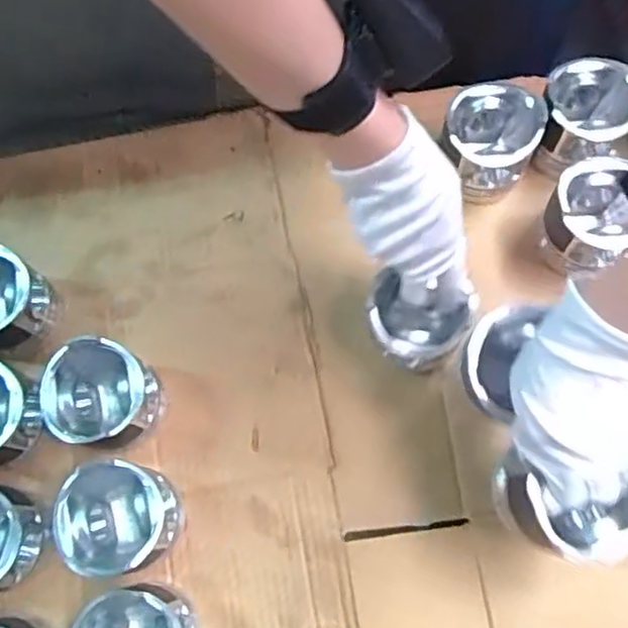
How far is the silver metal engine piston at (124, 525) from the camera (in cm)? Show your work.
Edge pixels: (51, 520), (182, 520)
Physical span ≈ 10.4 cm
Apparent span = 182 − 51 = 131 px
Focal length ≈ 670 px
Distance = focal length × physical span / apparent span = 670 × 10.4 / 131 = 53.2 cm
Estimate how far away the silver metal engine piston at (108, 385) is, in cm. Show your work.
Edge pixels: (38, 391), (162, 391)
Physical span ≈ 10.4 cm
Apparent span = 162 − 38 = 124 px
Distance = focal length × physical span / apparent span = 670 × 10.4 / 124 = 56.2 cm
